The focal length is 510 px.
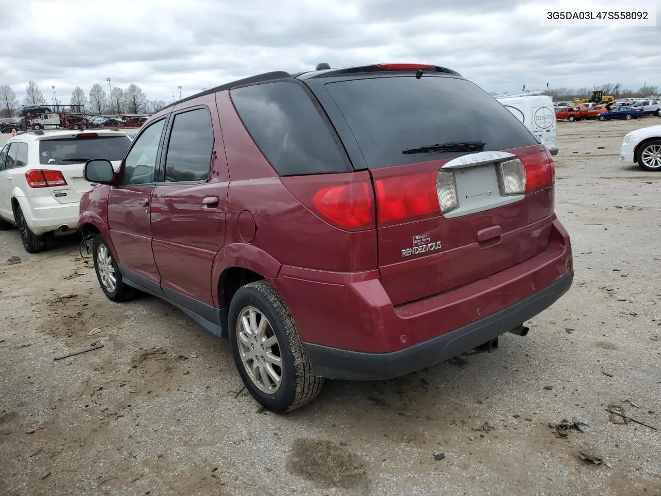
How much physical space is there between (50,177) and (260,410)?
5647 millimetres

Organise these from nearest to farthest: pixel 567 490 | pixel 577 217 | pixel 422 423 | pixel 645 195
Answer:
pixel 567 490
pixel 422 423
pixel 577 217
pixel 645 195

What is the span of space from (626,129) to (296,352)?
115 feet

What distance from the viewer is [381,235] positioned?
2.26 m

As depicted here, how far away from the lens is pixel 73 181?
712 centimetres

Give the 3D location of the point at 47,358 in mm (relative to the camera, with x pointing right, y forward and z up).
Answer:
(-2179, 3910, -850)

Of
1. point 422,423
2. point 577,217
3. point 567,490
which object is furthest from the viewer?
point 577,217

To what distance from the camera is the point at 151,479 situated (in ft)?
8.02

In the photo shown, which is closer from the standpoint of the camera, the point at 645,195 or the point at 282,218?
the point at 282,218

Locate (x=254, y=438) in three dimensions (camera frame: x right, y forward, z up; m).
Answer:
(-0.40, 2.71, -1.02)

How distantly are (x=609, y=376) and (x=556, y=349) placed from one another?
0.44m

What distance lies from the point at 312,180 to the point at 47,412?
2.25m

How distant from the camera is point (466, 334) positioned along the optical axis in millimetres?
2465

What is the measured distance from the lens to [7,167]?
26.8 ft

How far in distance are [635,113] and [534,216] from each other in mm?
50057

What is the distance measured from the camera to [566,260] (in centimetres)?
308

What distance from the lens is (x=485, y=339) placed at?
2549 millimetres

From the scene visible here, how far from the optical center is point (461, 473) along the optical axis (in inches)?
92.1

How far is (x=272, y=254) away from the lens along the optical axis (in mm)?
2574

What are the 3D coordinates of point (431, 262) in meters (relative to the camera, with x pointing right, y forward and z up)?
(0.48, 2.42, -0.07)

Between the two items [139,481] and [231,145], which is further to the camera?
[231,145]

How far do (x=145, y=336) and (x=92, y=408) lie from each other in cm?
112
